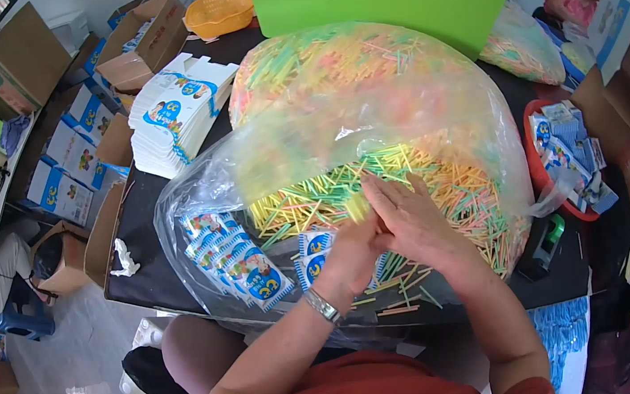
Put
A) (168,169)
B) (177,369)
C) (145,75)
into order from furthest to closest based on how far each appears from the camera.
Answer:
(145,75), (168,169), (177,369)

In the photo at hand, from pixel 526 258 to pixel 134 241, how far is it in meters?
0.768

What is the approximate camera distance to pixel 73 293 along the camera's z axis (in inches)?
37.00

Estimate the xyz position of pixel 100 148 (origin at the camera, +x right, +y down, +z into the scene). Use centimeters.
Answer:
(-84.8, -21.1, 82.7)

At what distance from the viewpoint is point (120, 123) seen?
2.712 ft

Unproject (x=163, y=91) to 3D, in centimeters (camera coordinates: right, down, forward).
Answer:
(-37.1, -27.0, 57.0)

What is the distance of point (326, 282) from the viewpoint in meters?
0.316

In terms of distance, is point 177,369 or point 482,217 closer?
point 177,369

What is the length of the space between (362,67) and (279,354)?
1.518 feet

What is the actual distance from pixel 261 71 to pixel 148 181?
0.339m

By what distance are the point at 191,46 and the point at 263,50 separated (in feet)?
1.385

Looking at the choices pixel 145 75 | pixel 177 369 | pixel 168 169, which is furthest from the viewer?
pixel 145 75

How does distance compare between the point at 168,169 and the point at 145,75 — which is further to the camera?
the point at 145,75

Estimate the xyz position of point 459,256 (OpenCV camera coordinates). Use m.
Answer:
(0.169, 0.066, 0.281)

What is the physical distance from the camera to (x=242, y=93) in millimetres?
474

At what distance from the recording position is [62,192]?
0.967 metres

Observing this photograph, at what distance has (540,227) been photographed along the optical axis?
386mm

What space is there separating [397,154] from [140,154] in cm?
54.0

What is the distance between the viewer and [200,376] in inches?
12.89

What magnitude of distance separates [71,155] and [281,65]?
1.340 metres

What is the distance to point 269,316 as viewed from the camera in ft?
1.339

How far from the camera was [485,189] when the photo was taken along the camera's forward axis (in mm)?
433

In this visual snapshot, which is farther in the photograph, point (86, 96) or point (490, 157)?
point (86, 96)
